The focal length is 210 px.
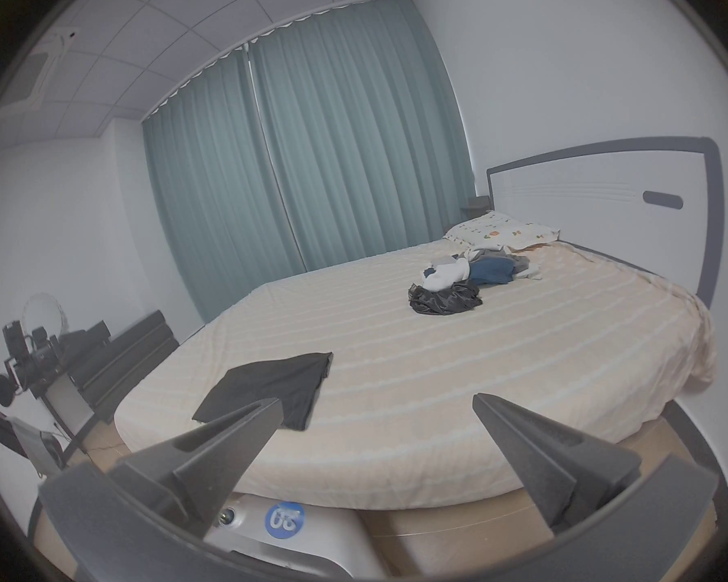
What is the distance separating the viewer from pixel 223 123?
1467 millimetres

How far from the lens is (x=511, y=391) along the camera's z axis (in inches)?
11.46

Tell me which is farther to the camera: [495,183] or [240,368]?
[495,183]

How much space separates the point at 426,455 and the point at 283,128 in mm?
2230

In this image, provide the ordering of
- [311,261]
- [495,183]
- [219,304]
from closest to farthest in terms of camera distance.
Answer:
[495,183] → [311,261] → [219,304]

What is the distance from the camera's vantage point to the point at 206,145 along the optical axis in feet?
5.07

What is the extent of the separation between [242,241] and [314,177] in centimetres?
94.7

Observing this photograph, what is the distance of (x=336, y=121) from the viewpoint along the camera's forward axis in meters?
1.48

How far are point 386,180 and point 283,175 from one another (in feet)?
2.97

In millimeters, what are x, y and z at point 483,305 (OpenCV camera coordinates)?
(351, 41, 564)

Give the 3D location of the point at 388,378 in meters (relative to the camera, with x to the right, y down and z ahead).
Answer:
(0.051, 0.184, 0.419)

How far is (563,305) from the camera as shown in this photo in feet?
1.41

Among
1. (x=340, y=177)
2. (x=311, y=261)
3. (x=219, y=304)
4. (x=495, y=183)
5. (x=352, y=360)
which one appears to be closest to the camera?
(x=352, y=360)

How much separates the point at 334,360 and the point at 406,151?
174.1 cm

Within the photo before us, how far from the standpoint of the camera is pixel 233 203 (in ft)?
5.79

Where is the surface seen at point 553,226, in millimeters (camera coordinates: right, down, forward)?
(940, -330, 798)

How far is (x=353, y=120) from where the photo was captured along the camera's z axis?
1.47 m

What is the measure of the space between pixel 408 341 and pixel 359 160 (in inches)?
64.46

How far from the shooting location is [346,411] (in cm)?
36.5

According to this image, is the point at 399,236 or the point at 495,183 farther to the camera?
the point at 399,236

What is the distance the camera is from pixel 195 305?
2200 millimetres

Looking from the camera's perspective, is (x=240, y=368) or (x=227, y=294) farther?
(x=227, y=294)

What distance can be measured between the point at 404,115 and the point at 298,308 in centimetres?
172.1
